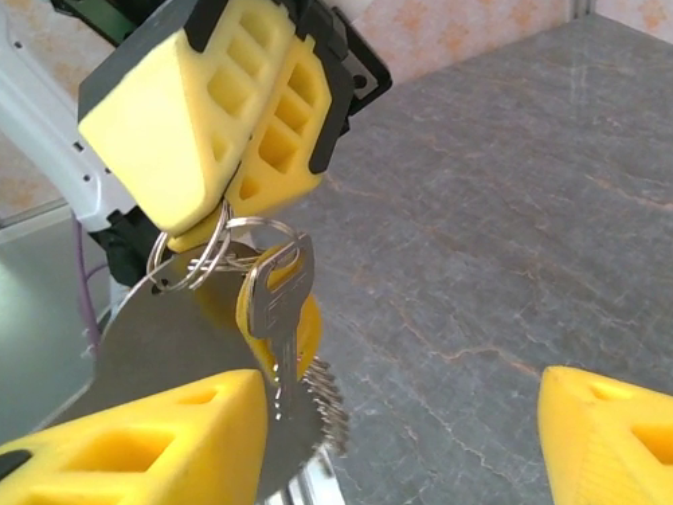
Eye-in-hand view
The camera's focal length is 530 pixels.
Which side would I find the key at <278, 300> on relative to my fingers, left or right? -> left
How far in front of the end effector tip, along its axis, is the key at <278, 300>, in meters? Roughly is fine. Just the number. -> 0.03
